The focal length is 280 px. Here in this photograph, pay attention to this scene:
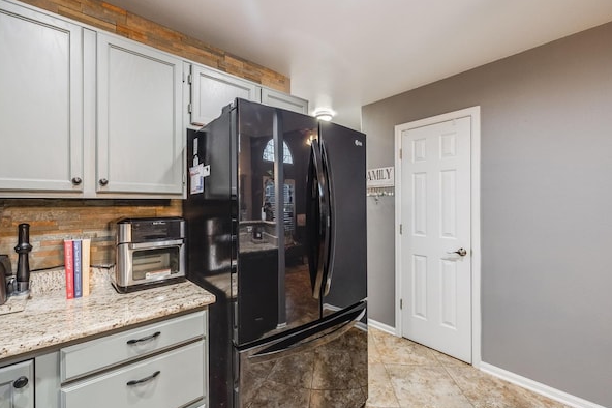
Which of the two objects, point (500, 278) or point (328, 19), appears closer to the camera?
point (328, 19)

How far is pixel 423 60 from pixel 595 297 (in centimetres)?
201

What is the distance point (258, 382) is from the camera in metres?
1.28

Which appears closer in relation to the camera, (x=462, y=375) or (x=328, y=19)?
(x=328, y=19)

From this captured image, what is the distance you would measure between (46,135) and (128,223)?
1.66ft

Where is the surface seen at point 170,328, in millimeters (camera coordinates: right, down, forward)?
(-601, 549, 1217)

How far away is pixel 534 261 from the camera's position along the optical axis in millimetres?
2059

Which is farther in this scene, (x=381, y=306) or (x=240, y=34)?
(x=381, y=306)

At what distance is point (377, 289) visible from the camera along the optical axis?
3069 mm

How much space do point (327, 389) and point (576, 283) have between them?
1.80m

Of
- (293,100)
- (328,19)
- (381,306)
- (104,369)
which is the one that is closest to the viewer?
(104,369)

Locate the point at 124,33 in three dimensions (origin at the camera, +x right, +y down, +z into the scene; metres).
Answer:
(-1.08, -1.01, 1.62)

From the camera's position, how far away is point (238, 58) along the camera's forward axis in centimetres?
213

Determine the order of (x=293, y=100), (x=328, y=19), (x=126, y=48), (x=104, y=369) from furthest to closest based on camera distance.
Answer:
(x=293, y=100) > (x=328, y=19) > (x=126, y=48) > (x=104, y=369)

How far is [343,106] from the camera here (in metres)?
3.23

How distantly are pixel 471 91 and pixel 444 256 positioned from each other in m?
1.45

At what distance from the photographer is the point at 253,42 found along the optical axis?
1930mm

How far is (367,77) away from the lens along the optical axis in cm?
248

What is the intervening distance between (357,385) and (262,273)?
41.8 inches

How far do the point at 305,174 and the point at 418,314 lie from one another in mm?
2093

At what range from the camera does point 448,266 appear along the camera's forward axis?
2.51 m

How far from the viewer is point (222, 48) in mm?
2009

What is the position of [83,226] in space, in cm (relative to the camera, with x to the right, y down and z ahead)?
(-123, 12, 151)
